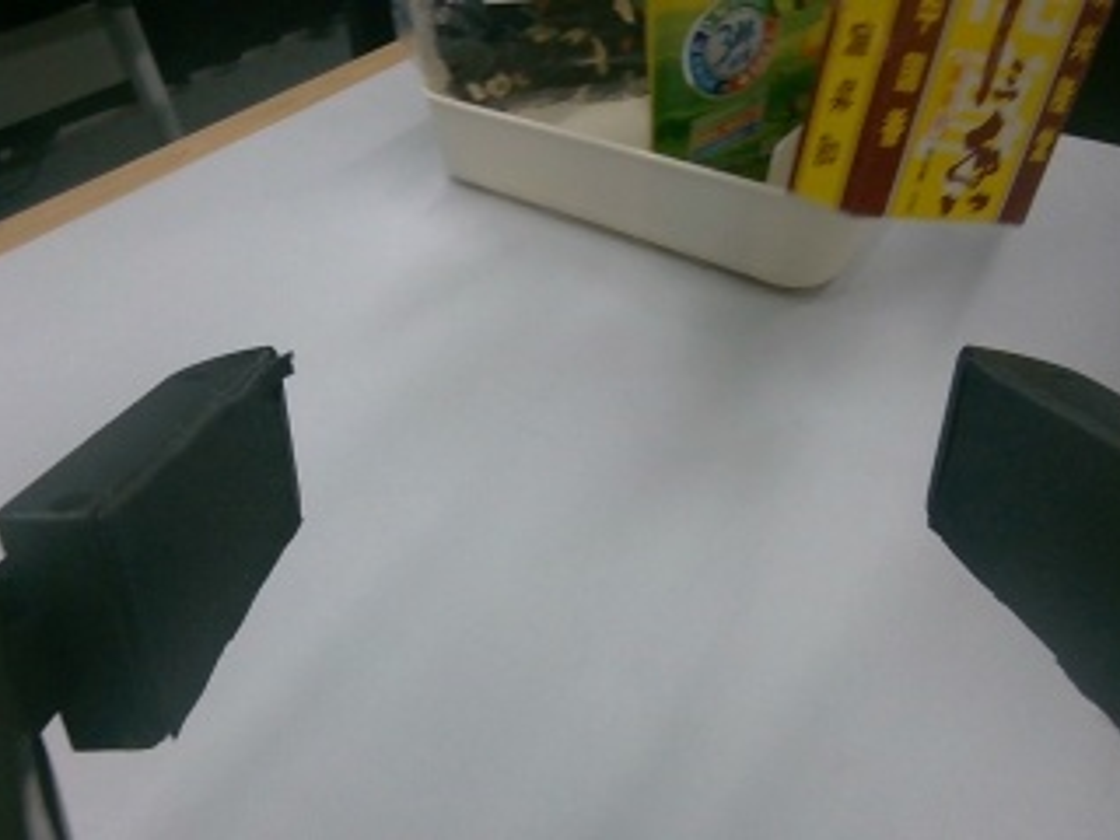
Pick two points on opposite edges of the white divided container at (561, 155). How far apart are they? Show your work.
True size ≈ 20.9 cm
Edge pixels: (433, 99), (864, 245)
Size in pixels = √((864 - 433)² + (245 - 99)²) = 455 px
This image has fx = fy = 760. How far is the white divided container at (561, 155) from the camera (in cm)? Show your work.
Depth = focal length · true size / size in pixels = 760 · 20.9 / 455 = 34.9 cm
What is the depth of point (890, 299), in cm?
32.5
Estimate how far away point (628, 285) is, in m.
0.34
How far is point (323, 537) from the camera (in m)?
0.24
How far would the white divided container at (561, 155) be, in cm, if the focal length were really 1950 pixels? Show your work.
Depth = focal length · true size / size in pixels = 1950 · 20.9 / 455 = 89.6 cm
